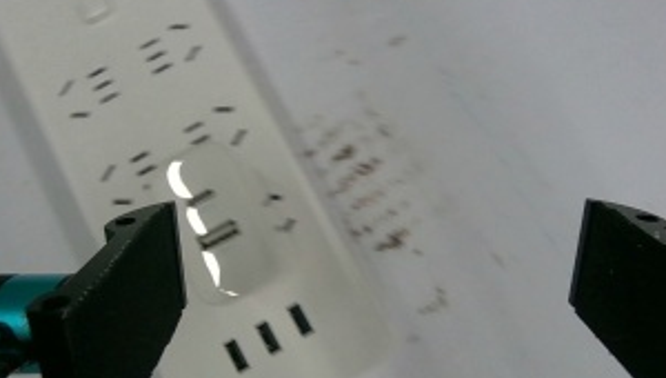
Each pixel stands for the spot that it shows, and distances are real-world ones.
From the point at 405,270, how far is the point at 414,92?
83mm

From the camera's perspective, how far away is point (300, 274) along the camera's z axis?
0.614ft

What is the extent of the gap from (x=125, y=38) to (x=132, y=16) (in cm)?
1.0

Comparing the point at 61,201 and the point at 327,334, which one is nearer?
the point at 327,334

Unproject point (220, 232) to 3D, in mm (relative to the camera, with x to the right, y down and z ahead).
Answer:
(-44, 17, 190)

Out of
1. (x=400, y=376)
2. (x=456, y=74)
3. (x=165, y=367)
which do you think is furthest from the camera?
(x=456, y=74)

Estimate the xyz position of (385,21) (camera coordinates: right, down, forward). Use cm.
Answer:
(2.5, -8.1, 23.5)

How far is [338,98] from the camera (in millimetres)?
229

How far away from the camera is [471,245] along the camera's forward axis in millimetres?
216

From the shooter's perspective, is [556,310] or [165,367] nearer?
[165,367]

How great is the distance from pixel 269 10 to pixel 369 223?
0.377 feet

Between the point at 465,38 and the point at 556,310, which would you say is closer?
the point at 556,310

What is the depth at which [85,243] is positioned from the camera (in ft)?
0.720

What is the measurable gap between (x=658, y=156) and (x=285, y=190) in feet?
0.562

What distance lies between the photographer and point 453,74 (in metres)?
0.230

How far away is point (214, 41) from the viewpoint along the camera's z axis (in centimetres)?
20.4

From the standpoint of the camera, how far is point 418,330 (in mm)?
211

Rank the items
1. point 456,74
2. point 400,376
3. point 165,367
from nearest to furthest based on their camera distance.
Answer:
1. point 165,367
2. point 400,376
3. point 456,74

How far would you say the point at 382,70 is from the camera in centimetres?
23.1

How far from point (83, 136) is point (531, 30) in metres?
0.209

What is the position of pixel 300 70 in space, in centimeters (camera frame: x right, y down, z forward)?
(-1.5, -5.7, 23.1)

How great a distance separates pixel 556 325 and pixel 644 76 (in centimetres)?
12.4

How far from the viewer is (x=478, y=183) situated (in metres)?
0.221
